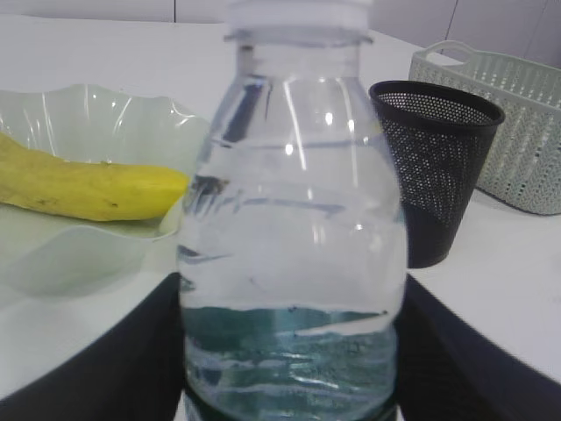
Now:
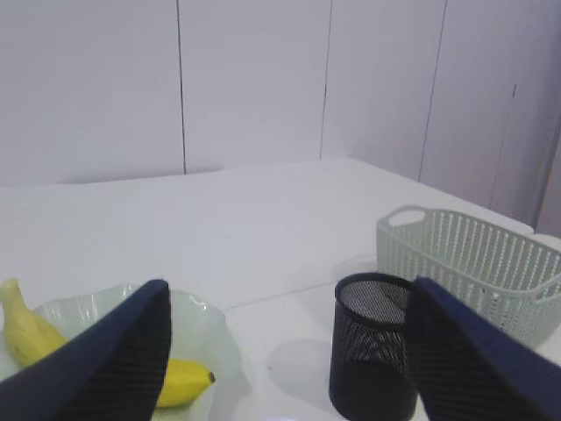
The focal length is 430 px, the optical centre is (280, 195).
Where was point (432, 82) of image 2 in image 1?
out of view
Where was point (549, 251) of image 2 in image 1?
out of view
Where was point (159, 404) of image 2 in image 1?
[124, 215]
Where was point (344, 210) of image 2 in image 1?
[361, 59]
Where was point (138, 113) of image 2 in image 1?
out of view
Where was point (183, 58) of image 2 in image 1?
out of view
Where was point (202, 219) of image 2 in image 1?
[191, 50]
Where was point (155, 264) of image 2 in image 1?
[131, 84]
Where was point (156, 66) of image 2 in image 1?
out of view
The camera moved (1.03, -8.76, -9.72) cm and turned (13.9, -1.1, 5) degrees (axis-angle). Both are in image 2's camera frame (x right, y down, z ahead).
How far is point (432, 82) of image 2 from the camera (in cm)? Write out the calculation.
Match in image 1: out of view, so can't triangulate
Estimated depth ≈ 134.2 cm
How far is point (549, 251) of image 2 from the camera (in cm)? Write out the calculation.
Match in image 1: out of view, so can't triangulate
Estimated depth ≈ 53.2 cm
